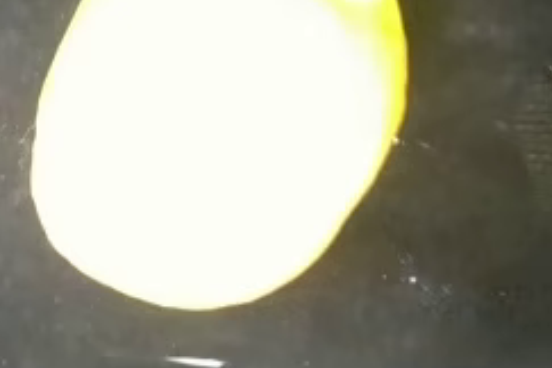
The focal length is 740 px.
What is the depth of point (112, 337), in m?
0.228
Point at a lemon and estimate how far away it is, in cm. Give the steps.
Pixel: (219, 101)
Edges: (57, 49), (384, 158)
Span in the image = √((384 - 57)² + (158 - 49)²) = 345 px
Real span ≈ 5.6 cm
Depth = focal length · real span / span in the image = 740 · 5.6 / 345 = 12.0 cm
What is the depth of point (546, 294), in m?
0.196
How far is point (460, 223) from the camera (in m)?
0.186
